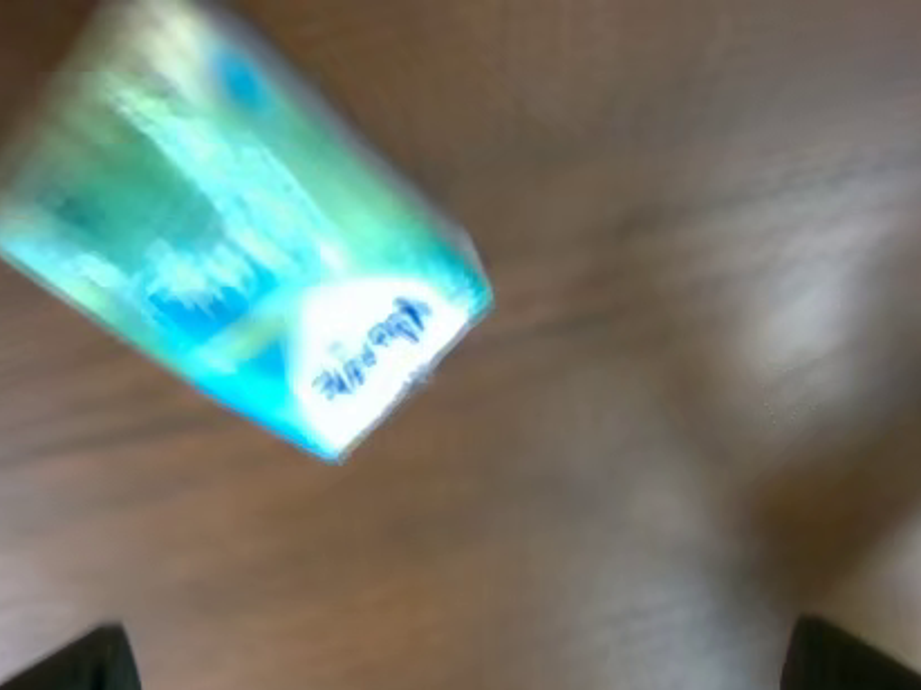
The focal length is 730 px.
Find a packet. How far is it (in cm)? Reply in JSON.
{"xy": [191, 202], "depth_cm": 11.1}
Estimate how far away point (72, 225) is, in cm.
11.0
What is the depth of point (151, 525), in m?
0.171
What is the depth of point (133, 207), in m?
0.111
